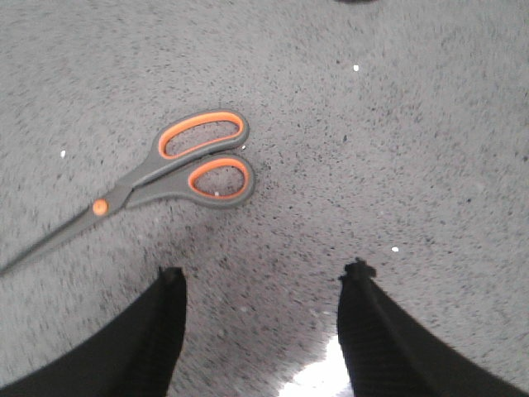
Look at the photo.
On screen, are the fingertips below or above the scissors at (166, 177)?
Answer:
below
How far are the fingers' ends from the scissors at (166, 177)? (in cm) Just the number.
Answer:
20
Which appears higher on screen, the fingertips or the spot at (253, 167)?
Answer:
the spot at (253, 167)
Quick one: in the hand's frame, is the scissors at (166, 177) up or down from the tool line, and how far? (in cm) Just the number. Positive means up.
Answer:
-3
